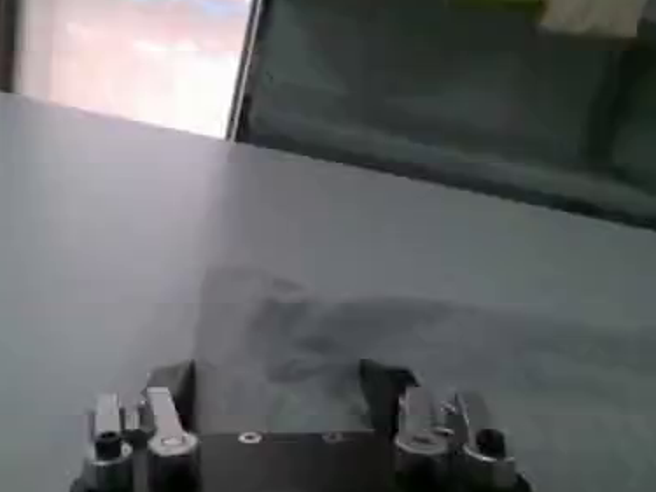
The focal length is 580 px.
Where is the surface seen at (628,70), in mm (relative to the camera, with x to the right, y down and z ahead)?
(731, -431, 1524)

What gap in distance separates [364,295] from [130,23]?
1499 mm

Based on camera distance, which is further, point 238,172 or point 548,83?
point 548,83

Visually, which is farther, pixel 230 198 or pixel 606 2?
pixel 606 2

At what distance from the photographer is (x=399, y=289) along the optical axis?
0.358 metres

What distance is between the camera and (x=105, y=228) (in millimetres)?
323

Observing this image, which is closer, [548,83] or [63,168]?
[63,168]

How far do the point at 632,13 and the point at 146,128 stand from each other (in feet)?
3.269

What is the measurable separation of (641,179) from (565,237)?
1.005 metres

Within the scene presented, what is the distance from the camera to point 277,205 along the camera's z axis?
0.441 m

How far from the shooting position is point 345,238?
0.414 meters

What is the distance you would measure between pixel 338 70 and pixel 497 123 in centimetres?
44.6

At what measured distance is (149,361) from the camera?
225mm

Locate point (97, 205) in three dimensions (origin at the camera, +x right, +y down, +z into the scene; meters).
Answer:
(-0.146, -0.025, 0.349)

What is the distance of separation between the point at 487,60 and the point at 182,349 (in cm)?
144.7

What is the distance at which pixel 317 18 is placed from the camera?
4.637 feet

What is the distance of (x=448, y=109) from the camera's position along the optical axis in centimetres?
155.1

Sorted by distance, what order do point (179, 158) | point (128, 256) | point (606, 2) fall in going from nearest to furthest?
point (128, 256) < point (179, 158) < point (606, 2)

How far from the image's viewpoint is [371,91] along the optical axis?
1504 mm

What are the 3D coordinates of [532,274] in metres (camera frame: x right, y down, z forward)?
(0.149, 0.021, 0.452)

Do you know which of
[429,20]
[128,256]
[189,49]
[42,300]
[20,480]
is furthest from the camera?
[189,49]

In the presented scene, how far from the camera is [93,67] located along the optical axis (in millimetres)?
1593

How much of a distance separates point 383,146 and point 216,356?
972 millimetres
